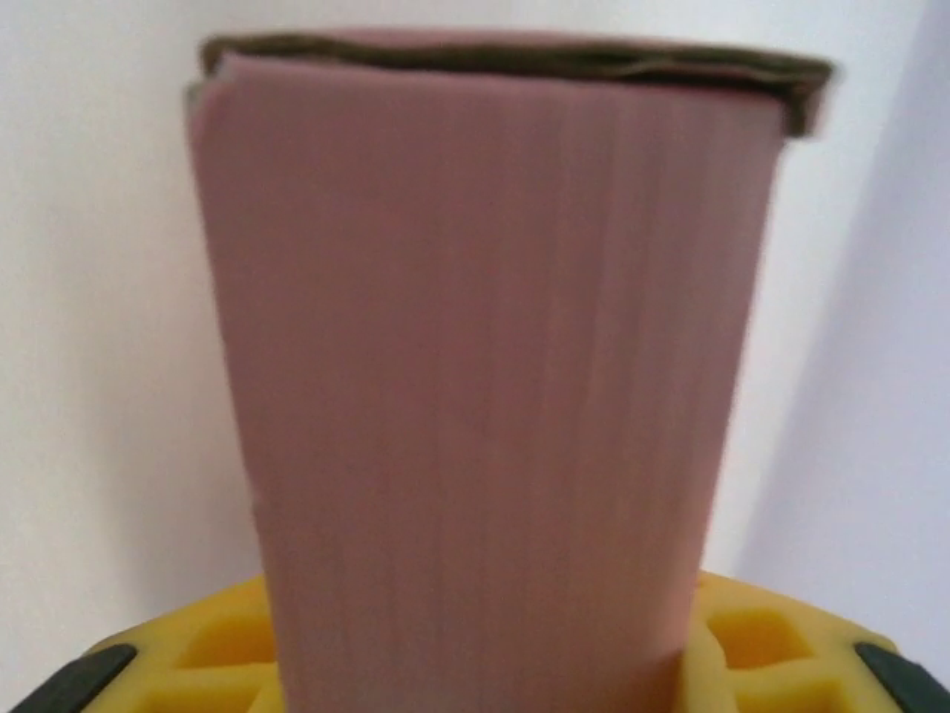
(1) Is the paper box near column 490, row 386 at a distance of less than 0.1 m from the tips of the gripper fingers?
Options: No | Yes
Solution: Yes
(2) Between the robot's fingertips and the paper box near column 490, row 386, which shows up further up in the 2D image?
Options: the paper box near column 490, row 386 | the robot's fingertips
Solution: the paper box near column 490, row 386
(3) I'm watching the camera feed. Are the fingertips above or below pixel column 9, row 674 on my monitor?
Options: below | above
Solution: above
